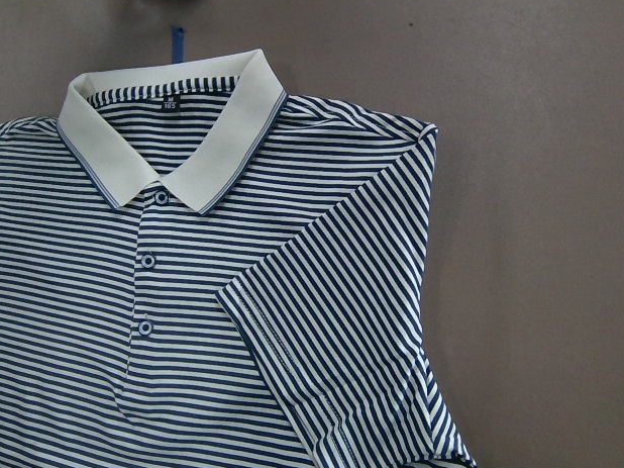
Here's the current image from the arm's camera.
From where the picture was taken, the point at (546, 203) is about 0.309 m away.
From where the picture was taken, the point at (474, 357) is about 0.306 m away.
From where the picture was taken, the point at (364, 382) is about 0.308 m away.
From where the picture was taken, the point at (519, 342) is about 0.301 m away.
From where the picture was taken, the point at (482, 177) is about 0.320 m away.
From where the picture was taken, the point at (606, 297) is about 0.294 m away.
